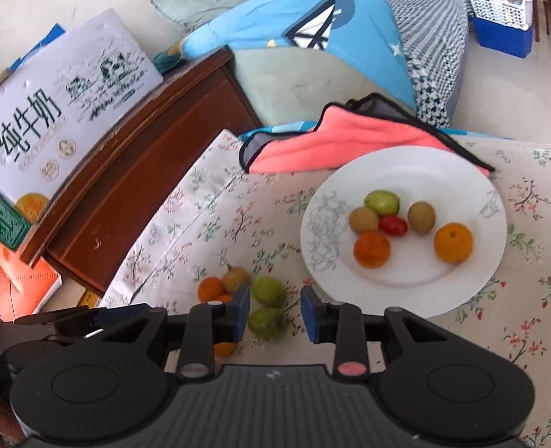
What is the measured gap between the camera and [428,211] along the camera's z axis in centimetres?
20.6

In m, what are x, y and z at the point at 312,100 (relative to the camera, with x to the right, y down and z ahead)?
(0.063, -0.210, 0.419)

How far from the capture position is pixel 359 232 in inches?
9.20

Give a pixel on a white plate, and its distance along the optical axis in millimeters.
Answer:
(488, 187), 199 millimeters

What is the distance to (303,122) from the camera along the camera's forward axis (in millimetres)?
465

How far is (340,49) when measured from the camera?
30.3 cm

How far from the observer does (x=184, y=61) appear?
0.499 meters

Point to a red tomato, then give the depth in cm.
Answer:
(393,225), 22.2 cm

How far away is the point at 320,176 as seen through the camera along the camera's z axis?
1.119ft

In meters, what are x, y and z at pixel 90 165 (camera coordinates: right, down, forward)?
(-0.256, -0.082, 0.303)

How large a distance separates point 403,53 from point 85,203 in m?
0.501

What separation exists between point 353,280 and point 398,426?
0.612 ft

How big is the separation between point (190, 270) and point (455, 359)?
0.321 m

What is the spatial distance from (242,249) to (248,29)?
35.1 cm

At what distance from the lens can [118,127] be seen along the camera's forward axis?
337 mm

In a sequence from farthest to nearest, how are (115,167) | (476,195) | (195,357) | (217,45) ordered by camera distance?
(217,45)
(115,167)
(476,195)
(195,357)

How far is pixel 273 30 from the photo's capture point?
331mm

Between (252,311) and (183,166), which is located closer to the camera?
(252,311)

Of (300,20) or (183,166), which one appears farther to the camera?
(183,166)

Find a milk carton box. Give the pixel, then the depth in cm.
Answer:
(59, 108), 27.7 cm
